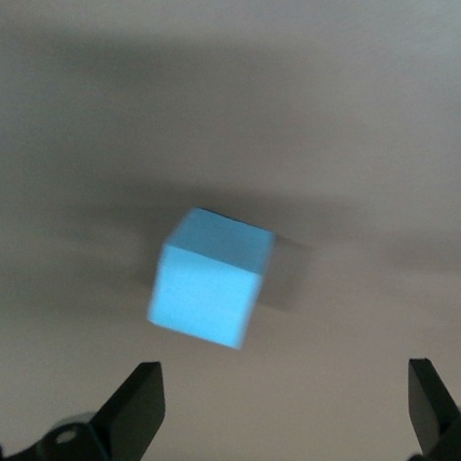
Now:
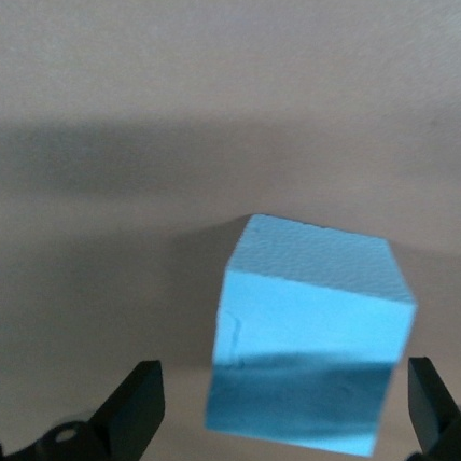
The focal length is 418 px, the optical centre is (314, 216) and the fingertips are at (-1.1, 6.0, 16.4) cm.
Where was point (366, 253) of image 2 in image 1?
[252, 240]
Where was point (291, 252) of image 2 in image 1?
[206, 235]
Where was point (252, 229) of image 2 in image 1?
[189, 218]
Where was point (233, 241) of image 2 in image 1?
[174, 225]
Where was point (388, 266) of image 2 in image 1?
[260, 250]
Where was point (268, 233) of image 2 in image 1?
[199, 221]
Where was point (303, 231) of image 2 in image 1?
[221, 221]
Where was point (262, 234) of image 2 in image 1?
[194, 222]
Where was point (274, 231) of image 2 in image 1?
[203, 220]
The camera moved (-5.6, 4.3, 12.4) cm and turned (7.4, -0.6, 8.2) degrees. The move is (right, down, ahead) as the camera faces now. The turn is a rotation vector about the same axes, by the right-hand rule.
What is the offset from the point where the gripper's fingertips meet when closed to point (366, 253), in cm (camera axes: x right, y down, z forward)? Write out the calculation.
Same point in image 1: (252, 240)
Lens distortion: small
Corrected for the turn = (252, 240) rotated by (-7.4, 0.6, -8.2) degrees = (263, 303)
Parallax in x = 263 - 366 = -103 px
Pixels from centre = 263 - 314 = -51 px
Depth = (focal length · move right - pixels from centre · move ahead) / parallax = (418 · (-5.6) - (-51) · 12.4) / (-103) = (-2340.8 - (-632.4)) / (-103) = -1708.4 / (-103) = 16.6 cm
Right of the camera = (x - centre x) · depth / focal length = (366 - 314) · 16.6 / 418 = 2.1 cm
Down from the camera = (y - centre y) · depth / focal length = (253 - 216) · 16.6 / 418 = 1.5 cm
Offset = (right, down, depth) - fingertips = (2.1, 1.5, 16.6) - (-1.1, 6.0, 16.4) = (3.2, -4.5, 0.2) cm
Between the fingers? no
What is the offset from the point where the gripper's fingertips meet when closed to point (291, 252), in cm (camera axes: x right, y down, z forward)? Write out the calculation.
Same point in image 1: (206, 235)
Lens distortion: small
Corrected for the turn = (206, 235) rotated by (-7.4, 0.6, -8.2) degrees = (217, 305)
Parallax in x = 217 - 291 = -74 px
Pixels from centre = 217 - 314 = -97 px
Depth = (focal length · move right - pixels from centre · move ahead) / parallax = (418 · (-5.6) - (-97) · 12.4) / (-74) = (-2340.8 - (-1202.8)) / (-74) = -1138 / (-74) = 15.4 cm
Right of the camera = (x - centre x) · depth / focal length = (291 - 314) · 15.4 / 418 = -0.8 cm
Down from the camera = (y - centre y) · depth / focal length = (252 - 216) · 15.4 / 418 = 1.3 cm
Offset = (right, down, depth) - fingertips = (-0.8, 1.3, 15.4) - (-1.1, 6.0, 16.4) = (0.3, -4.7, -1.0) cm
Between the fingers? no
